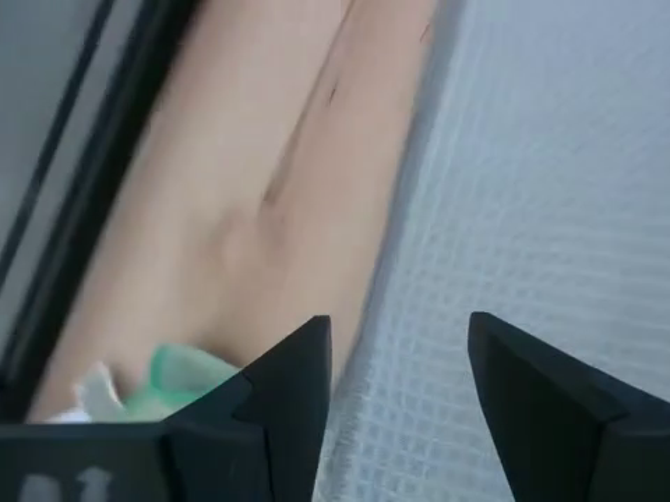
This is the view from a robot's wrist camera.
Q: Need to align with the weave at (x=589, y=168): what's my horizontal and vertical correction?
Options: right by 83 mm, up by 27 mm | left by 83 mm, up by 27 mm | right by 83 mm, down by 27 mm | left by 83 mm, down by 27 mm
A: right by 83 mm, up by 27 mm
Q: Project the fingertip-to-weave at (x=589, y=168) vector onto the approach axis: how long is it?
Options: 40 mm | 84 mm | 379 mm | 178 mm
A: 84 mm
